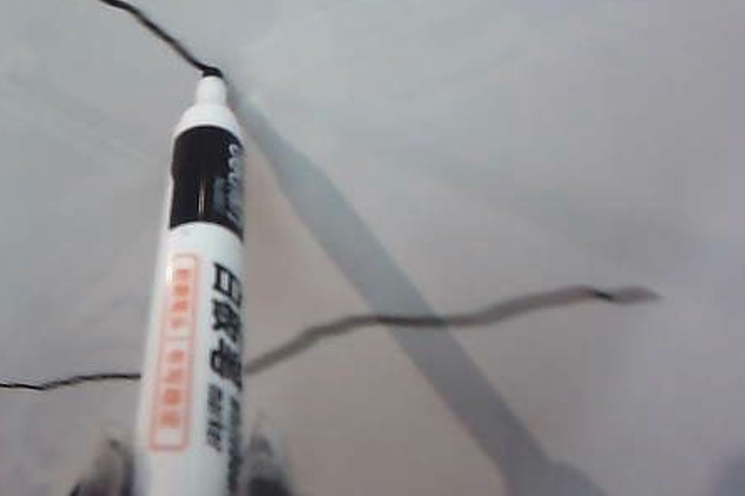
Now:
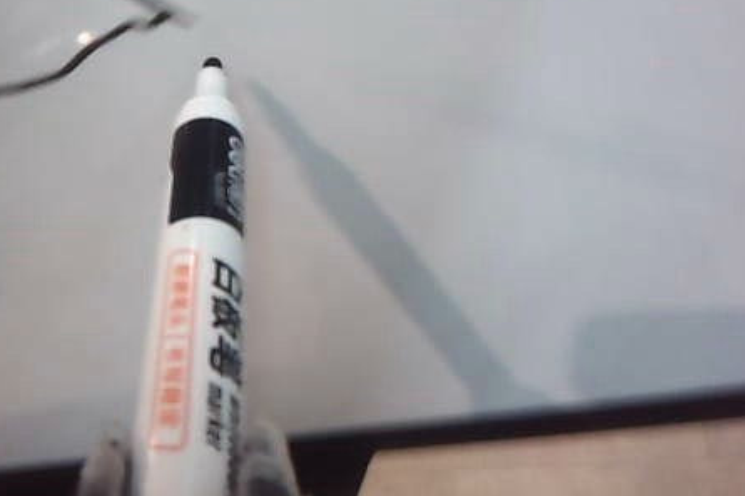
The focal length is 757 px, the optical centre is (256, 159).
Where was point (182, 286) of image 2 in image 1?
moved
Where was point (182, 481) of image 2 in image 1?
moved
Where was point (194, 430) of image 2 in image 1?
moved
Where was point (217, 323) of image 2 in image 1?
on the gripper
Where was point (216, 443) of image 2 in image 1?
on the gripper
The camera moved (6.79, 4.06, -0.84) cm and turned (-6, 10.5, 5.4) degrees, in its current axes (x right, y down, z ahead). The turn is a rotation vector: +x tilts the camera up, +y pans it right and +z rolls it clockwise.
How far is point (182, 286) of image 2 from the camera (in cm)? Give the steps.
Same point in image 1: it moved, so can't triangulate
Estimated depth ≈ 11.0 cm
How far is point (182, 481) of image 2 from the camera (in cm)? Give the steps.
Same point in image 1: it moved, so can't triangulate
Estimated depth ≈ 8.9 cm
